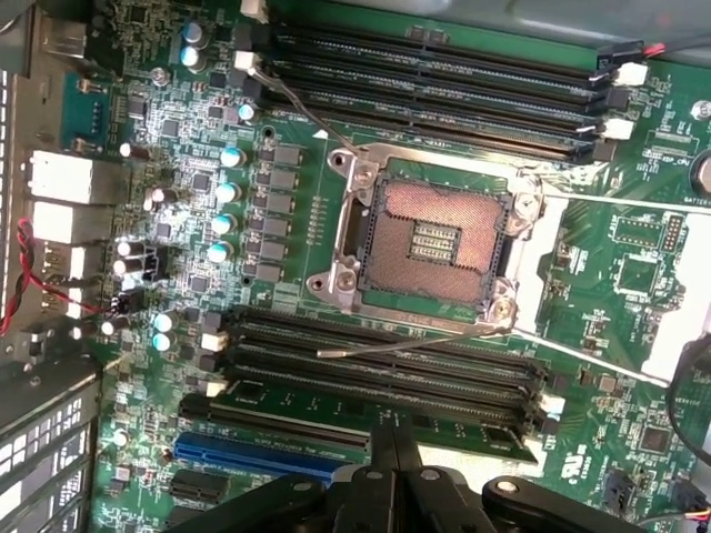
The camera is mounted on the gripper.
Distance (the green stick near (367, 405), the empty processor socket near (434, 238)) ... 8.2 centimeters
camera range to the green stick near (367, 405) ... 19.8 centimeters
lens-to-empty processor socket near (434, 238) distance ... 19.5 centimeters
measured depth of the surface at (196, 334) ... 20.6 centimeters
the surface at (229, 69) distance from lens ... 18.7 centimeters
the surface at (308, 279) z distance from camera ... 19.9 centimeters
